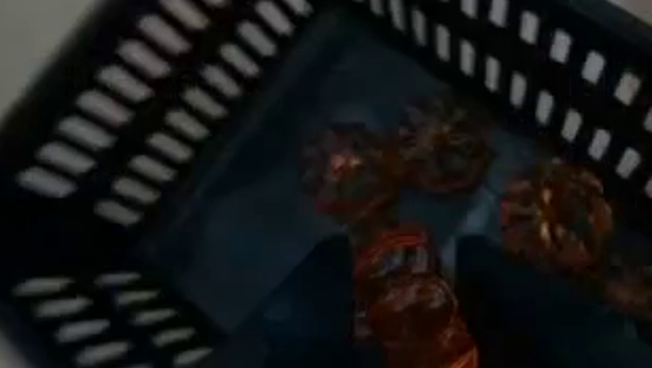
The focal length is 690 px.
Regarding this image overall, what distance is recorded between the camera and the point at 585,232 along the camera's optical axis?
0.14 meters

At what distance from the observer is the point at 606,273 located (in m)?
0.14

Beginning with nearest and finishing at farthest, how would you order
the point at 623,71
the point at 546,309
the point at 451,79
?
the point at 546,309 < the point at 623,71 < the point at 451,79

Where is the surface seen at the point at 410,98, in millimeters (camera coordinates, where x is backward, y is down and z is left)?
(-162, -20, -20)

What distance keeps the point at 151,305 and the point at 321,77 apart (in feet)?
0.22

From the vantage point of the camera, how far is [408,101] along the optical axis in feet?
0.53

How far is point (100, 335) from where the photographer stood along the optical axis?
0.433 ft

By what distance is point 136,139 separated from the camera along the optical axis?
0.16m

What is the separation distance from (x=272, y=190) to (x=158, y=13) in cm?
4.9

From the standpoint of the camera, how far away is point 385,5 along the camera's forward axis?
0.504 ft

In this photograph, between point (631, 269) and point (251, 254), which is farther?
point (251, 254)

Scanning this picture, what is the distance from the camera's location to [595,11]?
0.11m

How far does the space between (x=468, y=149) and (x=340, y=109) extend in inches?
1.29

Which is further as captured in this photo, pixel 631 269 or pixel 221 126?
pixel 221 126

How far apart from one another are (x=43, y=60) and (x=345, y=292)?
0.15 metres

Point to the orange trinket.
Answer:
[419,362]

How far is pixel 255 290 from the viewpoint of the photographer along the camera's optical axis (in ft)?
0.54

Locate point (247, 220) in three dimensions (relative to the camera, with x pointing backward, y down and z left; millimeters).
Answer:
(-168, 8, 19)
